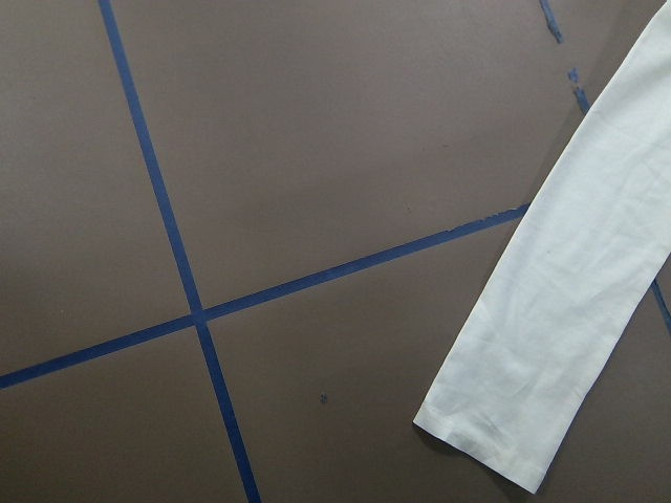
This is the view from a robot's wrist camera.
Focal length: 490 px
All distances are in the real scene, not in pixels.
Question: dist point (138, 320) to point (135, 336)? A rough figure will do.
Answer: 14 mm

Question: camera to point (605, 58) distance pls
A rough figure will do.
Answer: 472 mm

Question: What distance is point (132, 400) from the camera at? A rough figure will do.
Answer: 400 mm

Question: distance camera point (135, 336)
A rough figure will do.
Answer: 407 mm

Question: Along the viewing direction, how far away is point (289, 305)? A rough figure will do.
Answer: 419 mm

